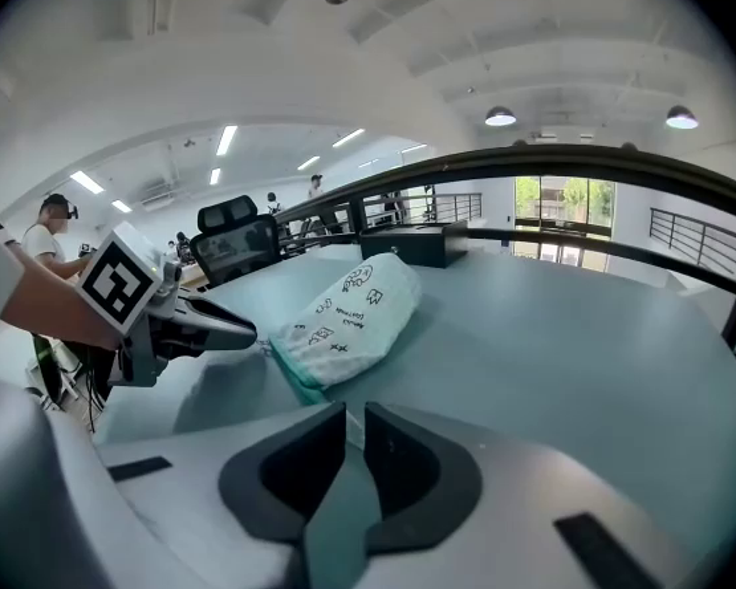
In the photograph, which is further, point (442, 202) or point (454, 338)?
point (442, 202)

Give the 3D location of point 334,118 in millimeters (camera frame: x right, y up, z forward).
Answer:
(-425, 2557, 2368)

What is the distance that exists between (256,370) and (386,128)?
419.8 centimetres

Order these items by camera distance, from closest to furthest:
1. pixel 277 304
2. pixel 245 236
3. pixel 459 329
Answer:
pixel 459 329 → pixel 277 304 → pixel 245 236

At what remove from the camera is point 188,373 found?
210mm

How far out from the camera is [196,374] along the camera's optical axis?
20.7 centimetres

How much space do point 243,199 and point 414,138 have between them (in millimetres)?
4043

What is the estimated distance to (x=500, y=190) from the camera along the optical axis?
5.08 meters

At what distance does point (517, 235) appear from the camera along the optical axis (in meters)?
0.48

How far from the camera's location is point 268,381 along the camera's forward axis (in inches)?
7.50

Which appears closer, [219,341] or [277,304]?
[219,341]

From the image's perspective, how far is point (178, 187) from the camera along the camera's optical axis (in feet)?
10.85

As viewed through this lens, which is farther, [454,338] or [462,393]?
[454,338]

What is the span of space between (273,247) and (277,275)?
653 mm

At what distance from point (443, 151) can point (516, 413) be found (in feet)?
19.11

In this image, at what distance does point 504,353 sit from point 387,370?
4.73 inches

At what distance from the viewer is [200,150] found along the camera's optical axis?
9.176 ft

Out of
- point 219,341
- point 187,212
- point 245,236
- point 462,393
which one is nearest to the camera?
point 462,393

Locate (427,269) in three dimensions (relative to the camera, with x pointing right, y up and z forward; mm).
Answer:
(125, 51, 414)

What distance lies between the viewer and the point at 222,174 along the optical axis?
3840mm

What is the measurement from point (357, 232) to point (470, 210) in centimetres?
592.5

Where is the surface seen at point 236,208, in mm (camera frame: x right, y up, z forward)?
(-783, 530, 1020)

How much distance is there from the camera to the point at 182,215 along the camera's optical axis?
350.9 centimetres
